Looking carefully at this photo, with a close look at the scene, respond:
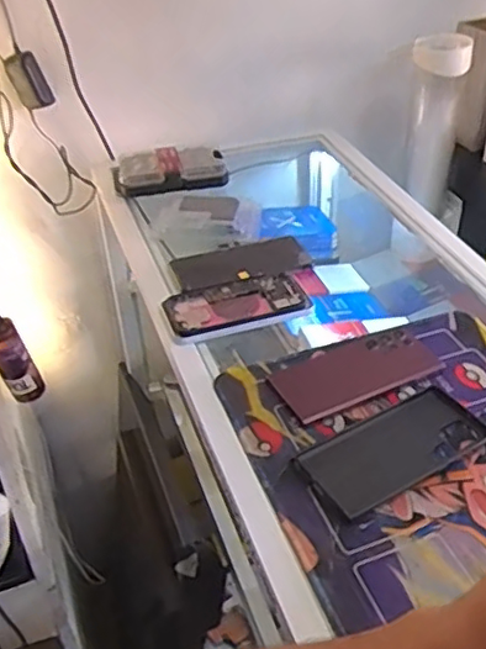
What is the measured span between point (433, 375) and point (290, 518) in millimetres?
215

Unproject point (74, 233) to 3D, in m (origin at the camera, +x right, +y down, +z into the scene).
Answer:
(-0.244, -0.131, 1.046)

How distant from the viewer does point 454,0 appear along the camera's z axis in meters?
1.16

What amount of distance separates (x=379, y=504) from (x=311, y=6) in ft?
2.92

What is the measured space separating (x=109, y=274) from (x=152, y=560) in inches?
17.33

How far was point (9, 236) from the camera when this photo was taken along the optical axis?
1.01 meters

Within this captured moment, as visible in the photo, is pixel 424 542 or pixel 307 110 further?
pixel 307 110

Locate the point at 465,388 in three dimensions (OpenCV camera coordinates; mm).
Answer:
(215, 61, 659)

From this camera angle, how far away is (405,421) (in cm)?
62.0

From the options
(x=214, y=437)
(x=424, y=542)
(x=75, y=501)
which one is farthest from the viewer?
(x=75, y=501)

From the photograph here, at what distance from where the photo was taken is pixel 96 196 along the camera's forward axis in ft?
3.38

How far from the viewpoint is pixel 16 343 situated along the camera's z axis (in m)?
0.72

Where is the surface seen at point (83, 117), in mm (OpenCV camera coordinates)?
(-212, -275, 967)

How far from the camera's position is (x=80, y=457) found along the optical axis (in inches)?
51.93

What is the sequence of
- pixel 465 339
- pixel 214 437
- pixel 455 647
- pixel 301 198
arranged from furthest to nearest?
pixel 301 198 → pixel 465 339 → pixel 214 437 → pixel 455 647

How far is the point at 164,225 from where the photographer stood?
2.899 feet

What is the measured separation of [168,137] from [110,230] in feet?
0.68

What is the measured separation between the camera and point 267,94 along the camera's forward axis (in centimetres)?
118.5

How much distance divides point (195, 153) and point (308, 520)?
606 mm

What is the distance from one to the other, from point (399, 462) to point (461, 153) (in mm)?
744

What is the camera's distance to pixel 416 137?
1095 millimetres

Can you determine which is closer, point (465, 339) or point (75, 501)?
point (465, 339)

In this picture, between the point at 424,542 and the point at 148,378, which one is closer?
the point at 424,542
